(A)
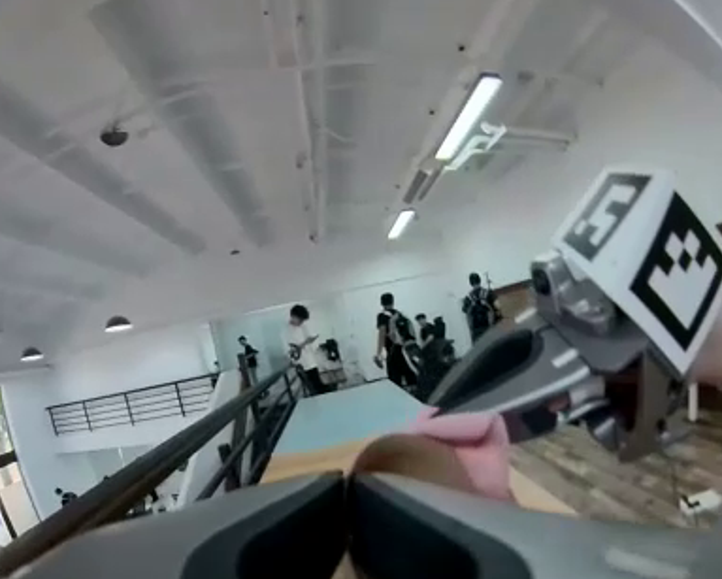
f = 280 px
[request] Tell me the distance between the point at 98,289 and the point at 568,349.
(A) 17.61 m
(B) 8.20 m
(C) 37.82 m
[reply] (B)
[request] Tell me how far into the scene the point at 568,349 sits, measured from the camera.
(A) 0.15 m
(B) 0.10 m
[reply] (A)
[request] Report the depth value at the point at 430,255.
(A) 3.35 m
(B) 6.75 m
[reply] (B)
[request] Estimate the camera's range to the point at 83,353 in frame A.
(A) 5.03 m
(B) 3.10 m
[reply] (A)
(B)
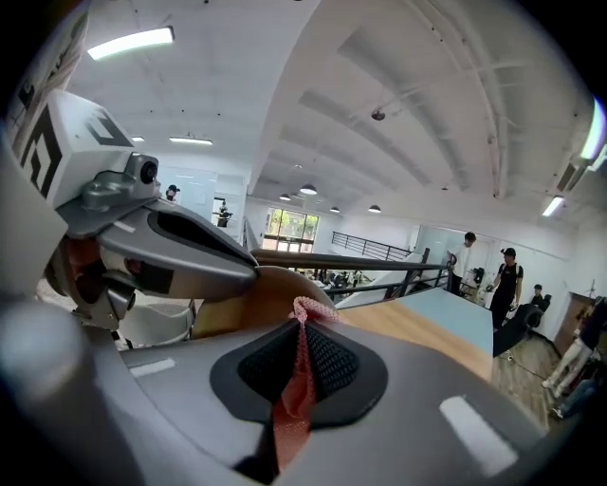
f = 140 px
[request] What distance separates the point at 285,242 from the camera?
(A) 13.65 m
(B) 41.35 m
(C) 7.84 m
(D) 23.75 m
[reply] (C)
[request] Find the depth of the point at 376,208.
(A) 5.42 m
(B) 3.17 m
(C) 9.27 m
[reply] (A)
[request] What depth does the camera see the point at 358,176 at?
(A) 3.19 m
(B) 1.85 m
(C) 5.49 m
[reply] (C)
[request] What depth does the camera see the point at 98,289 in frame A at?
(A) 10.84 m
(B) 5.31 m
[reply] (B)
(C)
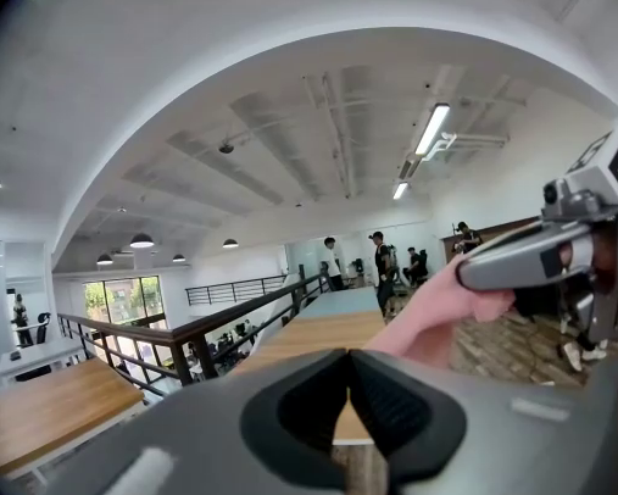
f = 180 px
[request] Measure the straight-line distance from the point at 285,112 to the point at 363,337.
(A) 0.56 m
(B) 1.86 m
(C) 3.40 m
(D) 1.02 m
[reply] (C)
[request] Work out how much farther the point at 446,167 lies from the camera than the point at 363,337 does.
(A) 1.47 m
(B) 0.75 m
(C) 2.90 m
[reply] (C)
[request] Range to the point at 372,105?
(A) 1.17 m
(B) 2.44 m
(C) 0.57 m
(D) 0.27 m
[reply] (B)
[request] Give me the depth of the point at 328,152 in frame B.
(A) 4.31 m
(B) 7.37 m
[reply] (A)
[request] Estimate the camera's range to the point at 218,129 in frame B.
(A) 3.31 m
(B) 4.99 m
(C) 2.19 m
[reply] (A)
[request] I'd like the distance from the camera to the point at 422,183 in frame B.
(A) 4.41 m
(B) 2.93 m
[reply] (A)
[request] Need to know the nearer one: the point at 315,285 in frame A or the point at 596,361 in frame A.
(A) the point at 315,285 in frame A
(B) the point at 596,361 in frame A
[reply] (B)
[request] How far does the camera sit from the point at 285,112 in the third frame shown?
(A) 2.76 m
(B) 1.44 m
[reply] (A)
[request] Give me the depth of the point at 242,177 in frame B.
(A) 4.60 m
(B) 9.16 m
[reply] (A)
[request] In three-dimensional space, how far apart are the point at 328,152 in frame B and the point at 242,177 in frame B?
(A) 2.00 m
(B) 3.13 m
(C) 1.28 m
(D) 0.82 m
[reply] (B)
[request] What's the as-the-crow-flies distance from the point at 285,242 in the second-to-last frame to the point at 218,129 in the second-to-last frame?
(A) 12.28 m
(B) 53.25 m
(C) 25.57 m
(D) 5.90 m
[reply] (D)
